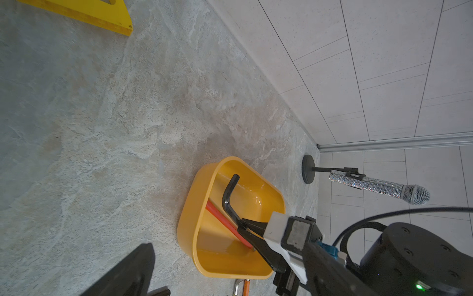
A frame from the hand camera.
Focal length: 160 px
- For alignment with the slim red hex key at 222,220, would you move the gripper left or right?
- Left, that's it.
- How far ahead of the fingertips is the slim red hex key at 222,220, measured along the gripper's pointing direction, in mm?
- The slim red hex key at 222,220: 161 mm.
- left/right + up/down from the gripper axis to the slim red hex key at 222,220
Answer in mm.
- You'd move 13 mm left and 153 mm down.
